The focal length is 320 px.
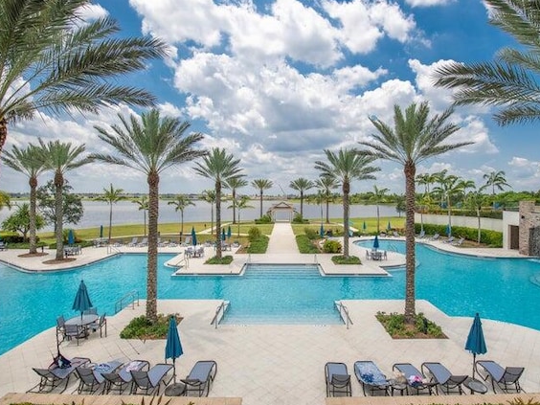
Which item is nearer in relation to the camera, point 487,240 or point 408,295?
point 408,295

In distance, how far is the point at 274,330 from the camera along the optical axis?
12.6 metres

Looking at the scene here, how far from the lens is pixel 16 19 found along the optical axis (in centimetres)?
581

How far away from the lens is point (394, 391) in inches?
337

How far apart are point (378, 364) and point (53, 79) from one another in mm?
11653

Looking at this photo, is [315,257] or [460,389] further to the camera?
[315,257]

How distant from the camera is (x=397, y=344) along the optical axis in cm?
1120

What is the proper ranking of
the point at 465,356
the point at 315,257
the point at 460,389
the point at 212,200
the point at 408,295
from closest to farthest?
the point at 460,389, the point at 465,356, the point at 408,295, the point at 315,257, the point at 212,200

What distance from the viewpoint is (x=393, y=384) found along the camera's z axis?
8300 millimetres

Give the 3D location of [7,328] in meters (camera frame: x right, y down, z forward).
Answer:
(-11.40, 5.50, 14.33)

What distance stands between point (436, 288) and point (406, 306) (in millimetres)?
7773

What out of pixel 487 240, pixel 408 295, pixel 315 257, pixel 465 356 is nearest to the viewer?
pixel 465 356

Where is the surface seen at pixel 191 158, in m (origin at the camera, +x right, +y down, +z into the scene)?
(-3.77, -2.11, 15.42)

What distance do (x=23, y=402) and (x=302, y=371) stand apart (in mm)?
6822

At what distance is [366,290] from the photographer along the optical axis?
60.8 ft

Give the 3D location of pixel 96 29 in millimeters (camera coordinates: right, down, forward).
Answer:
(-3987, -3986, 7494)

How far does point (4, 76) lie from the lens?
21.1ft

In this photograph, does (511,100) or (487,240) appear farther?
(487,240)

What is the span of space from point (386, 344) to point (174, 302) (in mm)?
10408

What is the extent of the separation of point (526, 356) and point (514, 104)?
8250 millimetres

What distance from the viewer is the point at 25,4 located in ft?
18.7

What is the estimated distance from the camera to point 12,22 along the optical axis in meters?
5.80

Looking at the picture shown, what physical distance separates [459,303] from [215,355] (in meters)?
13.2
